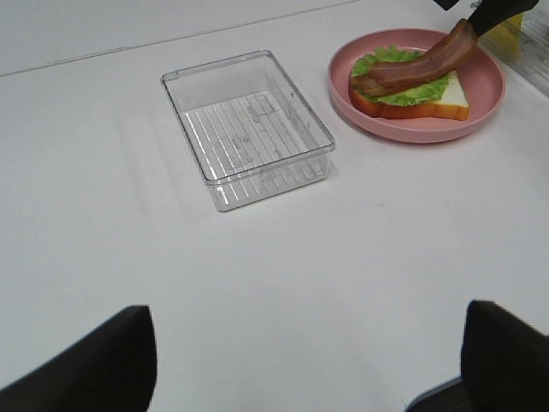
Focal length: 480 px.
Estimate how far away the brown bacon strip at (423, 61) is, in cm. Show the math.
Physical size: about 14.9 cm
Edge pixels: (363, 92), (476, 35)
Size in pixels = sqrt((476 - 363)^2 + (92 - 35)^2) = 127 px
Distance from the camera = focal length * physical size / size in pixels = 480 * 14.9 / 127 = 56.3 cm
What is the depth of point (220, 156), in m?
0.525
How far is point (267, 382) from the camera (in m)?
0.361
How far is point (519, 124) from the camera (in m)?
0.560
